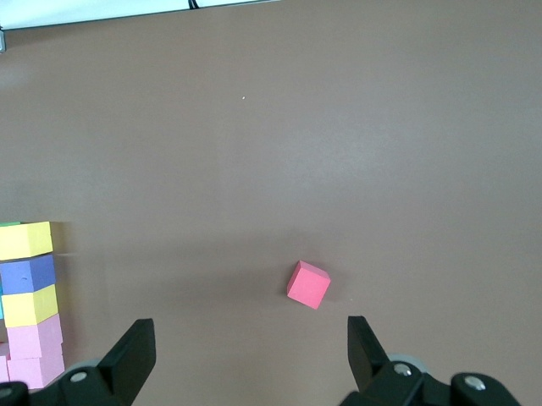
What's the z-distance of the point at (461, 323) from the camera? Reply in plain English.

Maybe 63.5 centimeters.

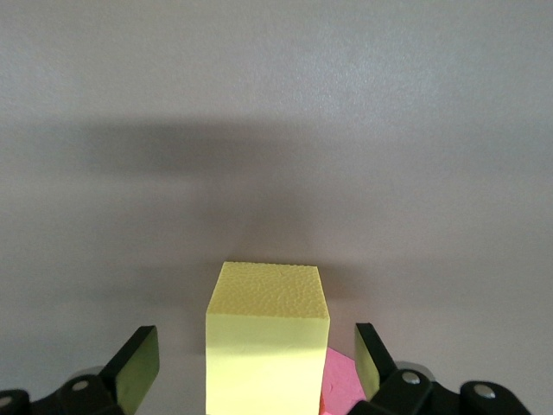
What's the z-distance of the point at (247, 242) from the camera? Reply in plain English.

Maybe 21.0 centimeters.

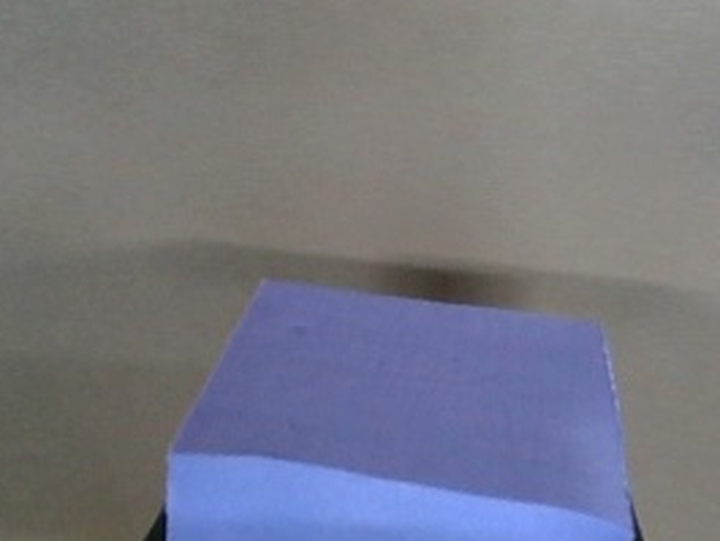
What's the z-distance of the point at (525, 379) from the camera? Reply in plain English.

Maybe 15.8 centimeters.

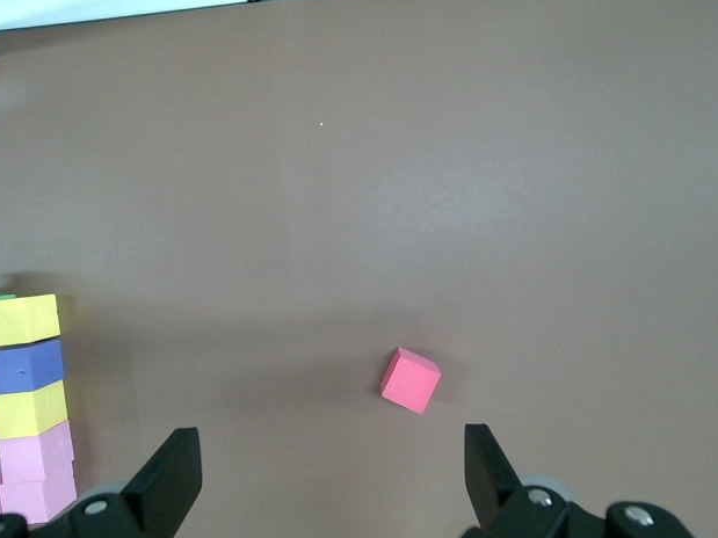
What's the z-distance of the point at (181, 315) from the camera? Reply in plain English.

Maybe 65.9 centimeters.

